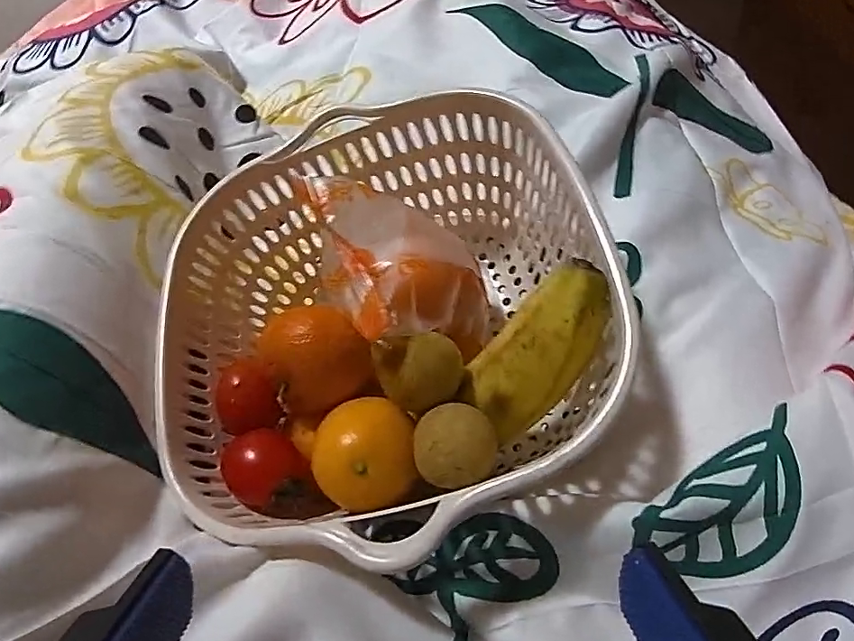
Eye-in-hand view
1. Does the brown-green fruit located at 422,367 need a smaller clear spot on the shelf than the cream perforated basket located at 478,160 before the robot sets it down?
Yes.
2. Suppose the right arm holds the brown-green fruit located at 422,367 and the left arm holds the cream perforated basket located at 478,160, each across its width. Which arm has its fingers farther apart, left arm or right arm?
Left arm.
